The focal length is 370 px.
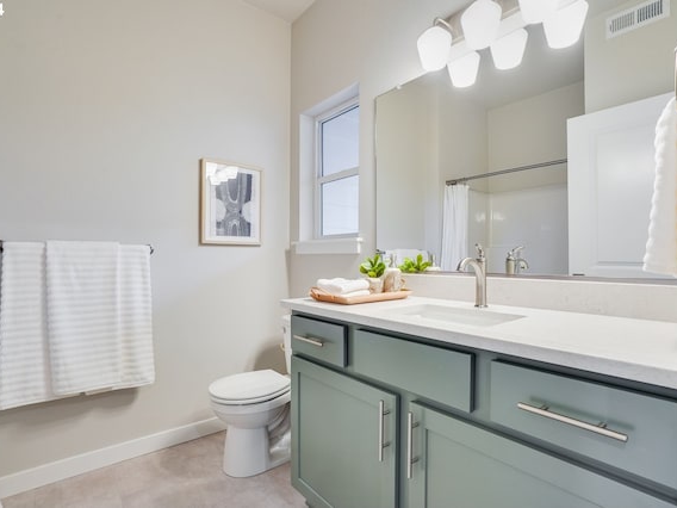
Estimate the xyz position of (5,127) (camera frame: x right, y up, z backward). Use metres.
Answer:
(-1.55, 0.59, -1.69)

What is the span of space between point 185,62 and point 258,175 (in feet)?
2.56

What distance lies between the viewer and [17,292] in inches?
65.9

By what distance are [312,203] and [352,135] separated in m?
0.55

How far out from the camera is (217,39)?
91.7 inches

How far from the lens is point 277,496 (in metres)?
1.70

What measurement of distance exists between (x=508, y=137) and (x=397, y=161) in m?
0.59

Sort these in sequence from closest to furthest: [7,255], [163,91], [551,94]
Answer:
[551,94] < [7,255] < [163,91]

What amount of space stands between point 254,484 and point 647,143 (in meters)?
2.09

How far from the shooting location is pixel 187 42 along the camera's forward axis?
221 centimetres

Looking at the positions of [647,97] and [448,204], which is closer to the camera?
[647,97]

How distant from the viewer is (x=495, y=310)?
1.36 m

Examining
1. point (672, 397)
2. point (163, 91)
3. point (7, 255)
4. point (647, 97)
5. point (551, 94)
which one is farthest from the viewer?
point (163, 91)

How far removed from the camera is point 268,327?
8.47 ft

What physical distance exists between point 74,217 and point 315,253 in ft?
4.36

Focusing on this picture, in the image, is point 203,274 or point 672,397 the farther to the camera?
point 203,274

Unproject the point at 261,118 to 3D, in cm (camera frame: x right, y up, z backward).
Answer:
(-53, 93, -254)

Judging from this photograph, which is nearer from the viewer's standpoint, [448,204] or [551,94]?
[551,94]

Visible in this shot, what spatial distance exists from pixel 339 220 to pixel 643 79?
1.65 meters

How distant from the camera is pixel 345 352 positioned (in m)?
1.30

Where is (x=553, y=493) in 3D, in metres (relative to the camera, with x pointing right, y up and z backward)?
(0.46, -0.51, -0.80)

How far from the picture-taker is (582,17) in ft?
4.30

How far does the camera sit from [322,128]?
8.77ft
